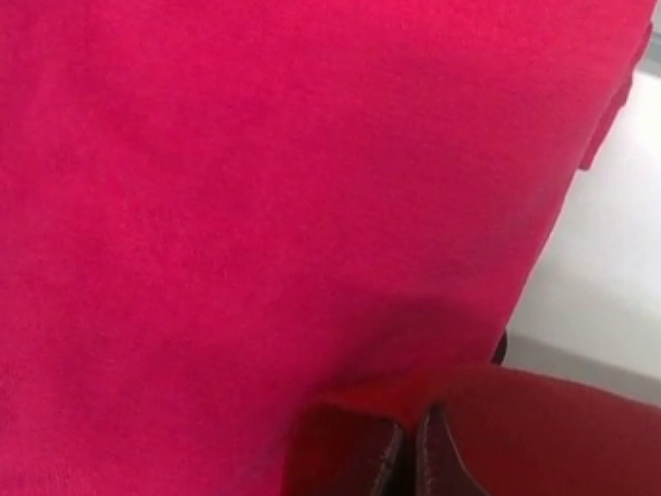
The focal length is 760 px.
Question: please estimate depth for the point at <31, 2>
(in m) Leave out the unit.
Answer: 0.170

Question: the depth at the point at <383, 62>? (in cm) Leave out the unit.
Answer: 15.9

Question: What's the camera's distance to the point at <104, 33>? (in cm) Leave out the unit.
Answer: 16.9

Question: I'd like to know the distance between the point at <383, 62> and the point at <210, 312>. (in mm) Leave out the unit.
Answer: 63

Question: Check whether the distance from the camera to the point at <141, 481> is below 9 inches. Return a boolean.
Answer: True

